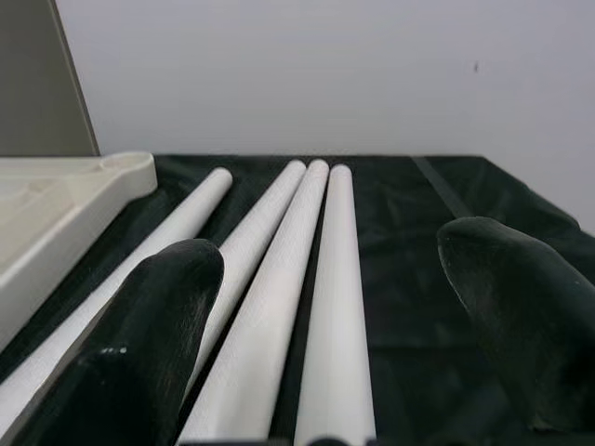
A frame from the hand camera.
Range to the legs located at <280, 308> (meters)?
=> About 0.234 m.
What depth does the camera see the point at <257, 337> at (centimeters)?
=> About 20.8 cm.
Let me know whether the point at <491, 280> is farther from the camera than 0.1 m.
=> No.
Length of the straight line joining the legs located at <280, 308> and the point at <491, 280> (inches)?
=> About 6.7 in.
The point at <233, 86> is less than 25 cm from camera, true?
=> No.
